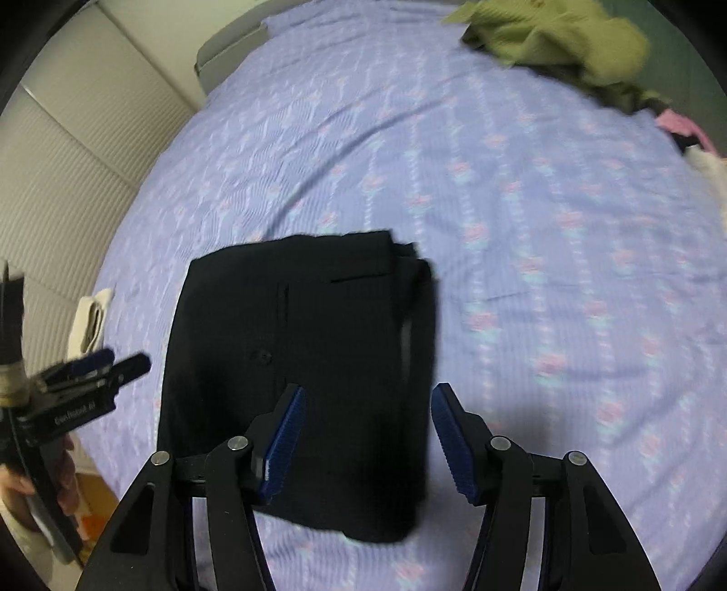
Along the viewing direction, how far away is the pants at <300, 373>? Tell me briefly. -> In this image, the depth of the pants at <300, 373> is roughly 8.8 in.
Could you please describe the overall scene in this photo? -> A dark garment lies folded on a light purple, flower-patterned bedspread, with two black gripper fingers with blue pads reaching in from the bottom. More fabric is bunched up at the top right. At the left edge, part of a person's hand can be seen next to another black mechanical device.
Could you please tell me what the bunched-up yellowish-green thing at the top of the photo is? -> It is a crumpled piece of fabric, possibly a garment.
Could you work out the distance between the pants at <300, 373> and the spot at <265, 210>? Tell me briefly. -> The real-world distance between the pants at <300, 373> and the spot at <265, 210> is approximately 9.4 in.
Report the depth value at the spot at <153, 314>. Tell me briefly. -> The estimated depth of the spot at <153, 314> from the camera is 14.9 in.
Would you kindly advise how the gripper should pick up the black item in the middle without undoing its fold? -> Pinch all of its layers together at a folded edge, then lift slowly and keep it level.
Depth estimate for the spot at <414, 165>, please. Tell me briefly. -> The camera sees the spot at <414, 165> at a depth of 11.2 in.
